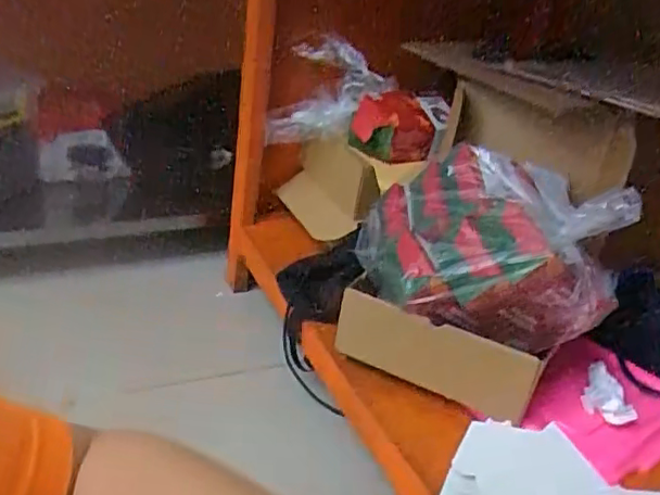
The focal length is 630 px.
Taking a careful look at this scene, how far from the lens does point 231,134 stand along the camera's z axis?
3.586ft

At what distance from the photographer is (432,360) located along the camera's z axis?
83.9 centimetres

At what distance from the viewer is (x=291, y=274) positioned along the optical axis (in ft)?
3.45

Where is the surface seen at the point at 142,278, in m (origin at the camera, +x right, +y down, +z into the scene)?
(-0.400, 0.066, 1.333)

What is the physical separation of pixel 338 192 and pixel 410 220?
0.38 meters

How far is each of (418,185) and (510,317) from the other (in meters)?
0.22

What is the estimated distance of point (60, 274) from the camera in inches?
50.85

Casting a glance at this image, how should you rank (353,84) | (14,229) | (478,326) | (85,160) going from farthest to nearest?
1. (85,160)
2. (14,229)
3. (353,84)
4. (478,326)

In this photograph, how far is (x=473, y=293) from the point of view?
754 mm

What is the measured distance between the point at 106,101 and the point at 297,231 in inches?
17.38

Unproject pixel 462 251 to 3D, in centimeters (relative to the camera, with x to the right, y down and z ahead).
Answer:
(15.7, 0.4, 76.4)

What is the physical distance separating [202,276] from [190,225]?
11.4cm

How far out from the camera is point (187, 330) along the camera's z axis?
1303 mm

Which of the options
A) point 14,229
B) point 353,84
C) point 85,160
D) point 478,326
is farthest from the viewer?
point 85,160

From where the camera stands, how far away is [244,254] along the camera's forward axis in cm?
124.7

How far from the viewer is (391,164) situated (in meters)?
1.07

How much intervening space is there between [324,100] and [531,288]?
493 mm

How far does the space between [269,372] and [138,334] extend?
0.39 meters

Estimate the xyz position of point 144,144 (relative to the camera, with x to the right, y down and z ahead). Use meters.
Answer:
(-0.358, -0.198, 1.200)

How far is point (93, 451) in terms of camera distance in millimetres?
296

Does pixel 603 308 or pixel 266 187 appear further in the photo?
pixel 266 187

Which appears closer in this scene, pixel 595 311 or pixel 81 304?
pixel 595 311

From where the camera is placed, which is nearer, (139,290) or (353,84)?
(353,84)
